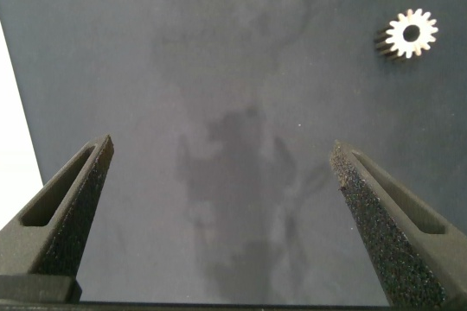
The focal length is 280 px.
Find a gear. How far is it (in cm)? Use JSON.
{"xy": [406, 37], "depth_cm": 26.8}
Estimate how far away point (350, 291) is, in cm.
33.0
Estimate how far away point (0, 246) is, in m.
0.070
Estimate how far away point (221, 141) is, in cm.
32.2
